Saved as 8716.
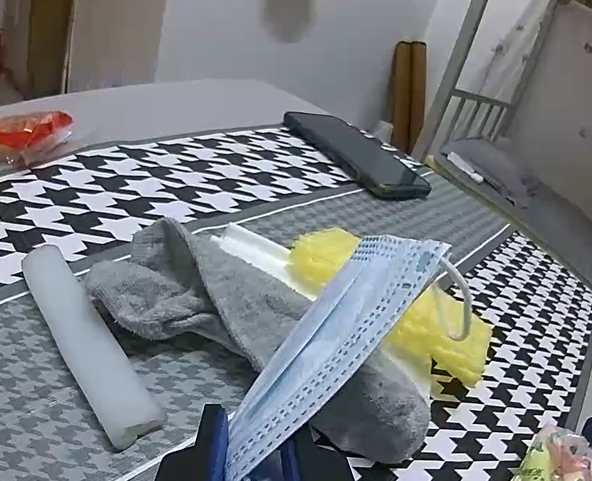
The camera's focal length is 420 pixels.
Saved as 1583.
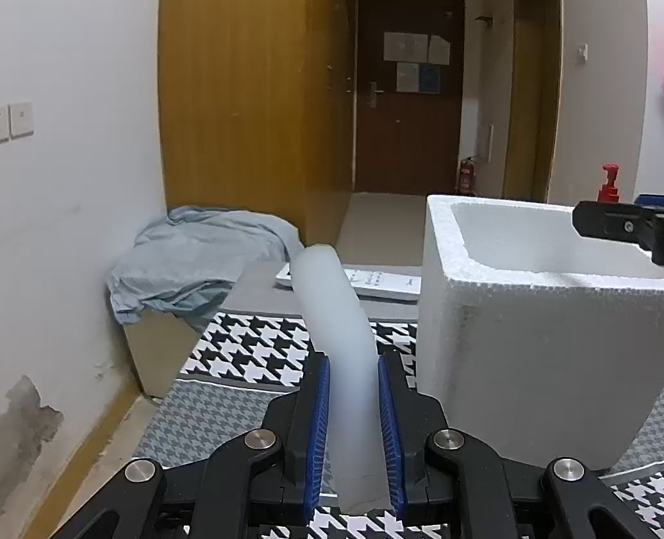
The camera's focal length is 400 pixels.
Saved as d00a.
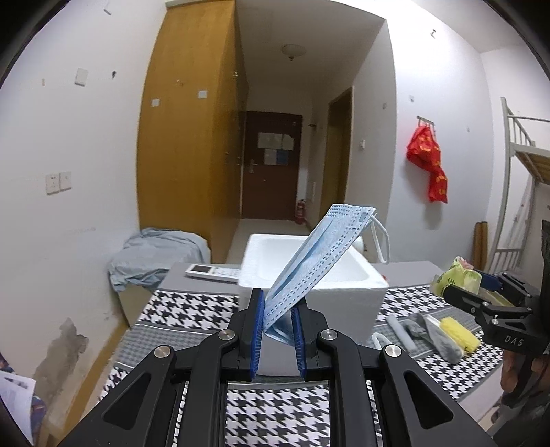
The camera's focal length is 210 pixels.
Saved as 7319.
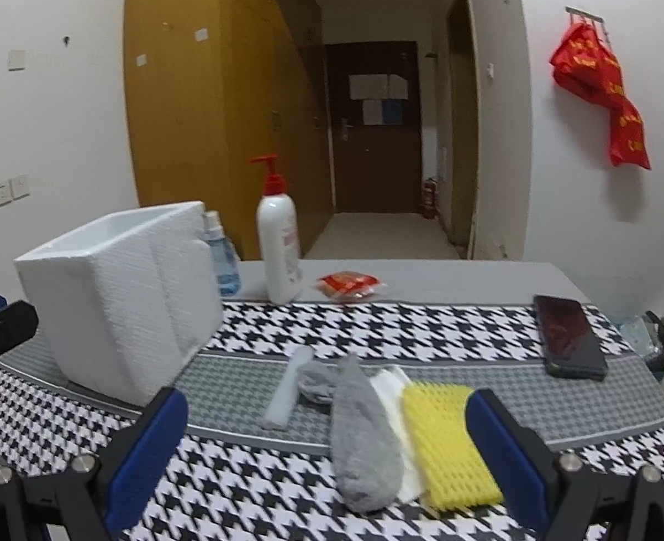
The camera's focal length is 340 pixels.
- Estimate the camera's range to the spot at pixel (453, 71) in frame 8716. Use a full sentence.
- The spot at pixel (453, 71) in frame 8716 is at a depth of 124.1 centimetres.
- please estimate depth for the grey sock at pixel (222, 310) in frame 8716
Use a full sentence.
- The estimated depth of the grey sock at pixel (222, 310) in frame 8716 from the camera is 16.3 centimetres.
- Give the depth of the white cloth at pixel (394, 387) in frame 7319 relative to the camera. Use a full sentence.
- The depth of the white cloth at pixel (394, 387) in frame 7319 is 27.9 centimetres.
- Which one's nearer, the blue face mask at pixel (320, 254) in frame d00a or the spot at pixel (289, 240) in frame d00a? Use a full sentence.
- The blue face mask at pixel (320, 254) in frame d00a and the spot at pixel (289, 240) in frame d00a differ in depth, and the closer of them is the blue face mask at pixel (320, 254) in frame d00a.
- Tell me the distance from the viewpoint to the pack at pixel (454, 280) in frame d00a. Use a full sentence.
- The pack at pixel (454, 280) in frame d00a sits 14.9 centimetres from the camera.
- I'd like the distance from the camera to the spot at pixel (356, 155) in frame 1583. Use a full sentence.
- The depth of the spot at pixel (356, 155) in frame 1583 is 383.5 centimetres.
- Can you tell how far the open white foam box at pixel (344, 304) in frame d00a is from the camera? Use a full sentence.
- The open white foam box at pixel (344, 304) in frame d00a is at a depth of 22.2 centimetres.
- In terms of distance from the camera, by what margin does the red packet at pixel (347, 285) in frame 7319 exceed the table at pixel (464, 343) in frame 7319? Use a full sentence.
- How much farther the red packet at pixel (347, 285) in frame 7319 is than the table at pixel (464, 343) in frame 7319 from the camera: 10.3 centimetres.
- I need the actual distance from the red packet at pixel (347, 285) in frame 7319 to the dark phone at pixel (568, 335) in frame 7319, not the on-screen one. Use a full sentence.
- The actual distance between the red packet at pixel (347, 285) in frame 7319 and the dark phone at pixel (568, 335) in frame 7319 is close to 29.4 centimetres.
